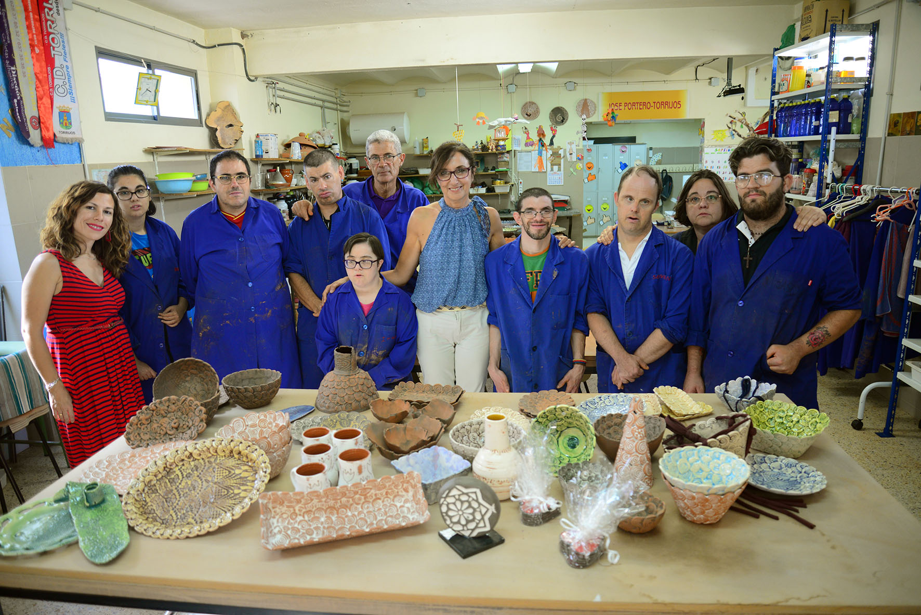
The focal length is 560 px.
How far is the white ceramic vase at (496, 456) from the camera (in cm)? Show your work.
Edges: (491, 413), (507, 499)
Physical span ≈ 23.9 cm
Apparent span = √((507 − 491)² + (499 − 413)²) = 87 px
Depth = focal length × physical span / apparent span = 560 × 23.9 / 87 = 153.8 cm
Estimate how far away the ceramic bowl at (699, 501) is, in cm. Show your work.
Edges: (665, 482), (746, 483)
Physical span ≈ 19.5 cm
Apparent span = √((746 − 665)² + (483 − 482)²) = 81 px
Depth = focal length × physical span / apparent span = 560 × 19.5 / 81 = 134.8 cm
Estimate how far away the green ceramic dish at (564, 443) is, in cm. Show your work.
Edges: (556, 405), (577, 462)
Physical span ≈ 17.7 cm
Apparent span = √((577 − 556)² + (462 − 405)²) = 61 px
Depth = focal length × physical span / apparent span = 560 × 17.7 / 61 = 162.5 cm
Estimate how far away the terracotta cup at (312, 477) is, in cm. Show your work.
Edges: (290, 477), (327, 477)
Physical span ≈ 9.6 cm
Apparent span = 327 − 290 = 37 px
Depth = focal length × physical span / apparent span = 560 × 9.6 / 37 = 145.3 cm
